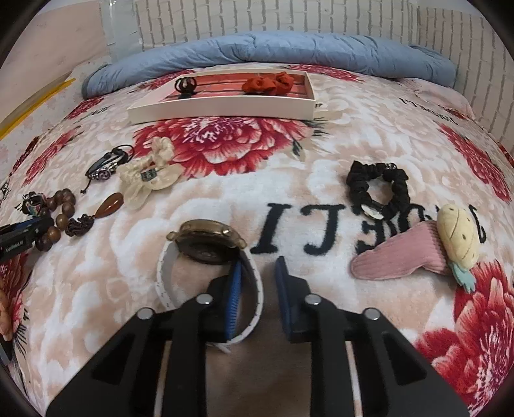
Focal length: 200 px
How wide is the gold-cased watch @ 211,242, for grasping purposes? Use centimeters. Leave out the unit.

3.8

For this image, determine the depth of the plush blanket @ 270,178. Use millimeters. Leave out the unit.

184

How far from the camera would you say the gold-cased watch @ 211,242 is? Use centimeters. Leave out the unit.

11.1

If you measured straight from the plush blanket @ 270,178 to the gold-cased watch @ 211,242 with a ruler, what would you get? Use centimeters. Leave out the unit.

9.5

